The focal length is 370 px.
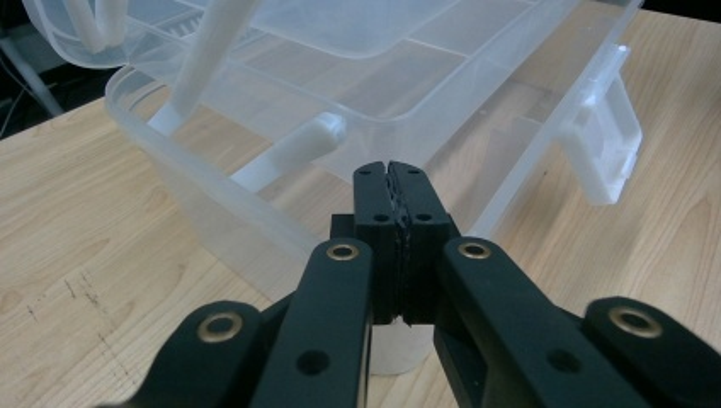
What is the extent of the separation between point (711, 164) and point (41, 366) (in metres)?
0.45

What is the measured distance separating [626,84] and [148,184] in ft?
1.45

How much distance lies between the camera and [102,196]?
274 millimetres

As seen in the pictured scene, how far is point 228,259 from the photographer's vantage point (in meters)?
0.22

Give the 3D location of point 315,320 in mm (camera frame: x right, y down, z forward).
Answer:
(-7, 18, 59)

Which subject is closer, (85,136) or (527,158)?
(527,158)

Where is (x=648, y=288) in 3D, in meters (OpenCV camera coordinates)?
(0.164, 0.048, 0.209)

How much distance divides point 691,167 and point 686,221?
0.205 feet

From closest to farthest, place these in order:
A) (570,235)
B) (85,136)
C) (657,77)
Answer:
1. (570,235)
2. (85,136)
3. (657,77)

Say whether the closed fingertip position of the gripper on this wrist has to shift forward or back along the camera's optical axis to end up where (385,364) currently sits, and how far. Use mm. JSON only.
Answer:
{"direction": "forward", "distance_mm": 63}

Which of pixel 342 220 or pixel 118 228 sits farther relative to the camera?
pixel 118 228

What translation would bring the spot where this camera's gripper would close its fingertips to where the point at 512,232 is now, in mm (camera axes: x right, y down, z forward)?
(89, 16, 127)

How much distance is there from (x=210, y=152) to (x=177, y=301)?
0.14 m

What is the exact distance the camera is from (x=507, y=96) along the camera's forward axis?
0.35 metres

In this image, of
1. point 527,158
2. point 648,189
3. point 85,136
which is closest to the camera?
point 527,158

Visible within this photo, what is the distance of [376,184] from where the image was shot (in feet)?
0.34

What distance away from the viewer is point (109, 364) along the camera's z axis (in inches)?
7.45

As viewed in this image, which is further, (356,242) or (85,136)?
(85,136)

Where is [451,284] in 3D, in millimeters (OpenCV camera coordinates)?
(18, 16, 73)

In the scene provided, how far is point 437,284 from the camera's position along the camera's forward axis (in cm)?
8.5

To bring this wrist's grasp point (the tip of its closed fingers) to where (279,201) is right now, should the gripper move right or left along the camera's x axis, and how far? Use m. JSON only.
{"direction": "left", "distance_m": 0.068}

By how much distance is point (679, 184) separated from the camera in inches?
10.38

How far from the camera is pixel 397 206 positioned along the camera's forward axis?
0.10 m

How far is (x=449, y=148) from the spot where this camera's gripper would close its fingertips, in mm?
200

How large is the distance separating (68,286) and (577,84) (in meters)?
0.30

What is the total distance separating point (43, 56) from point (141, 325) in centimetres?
153.3

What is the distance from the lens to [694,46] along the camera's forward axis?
1.330 ft
